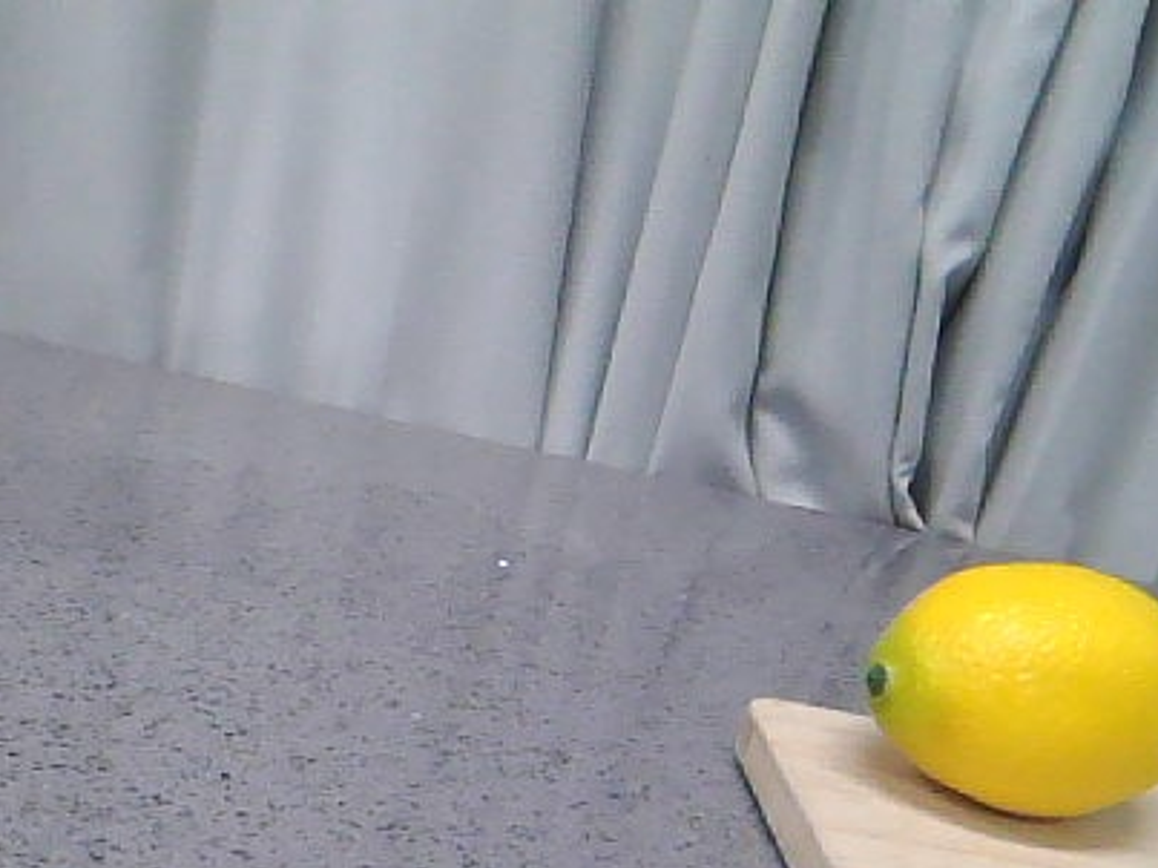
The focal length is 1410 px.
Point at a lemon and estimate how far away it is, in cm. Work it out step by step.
Position in the image: (1035, 682)
Edge pixels: (1035, 564), (1035, 814)
Size in pixels = 814 - 564 = 250 px
Real size ≈ 6.3 cm
Depth = focal length · real size / size in pixels = 1410 · 6.3 / 250 = 35.5 cm
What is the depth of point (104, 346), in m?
0.72
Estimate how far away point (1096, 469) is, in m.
0.74
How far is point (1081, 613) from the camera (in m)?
0.35
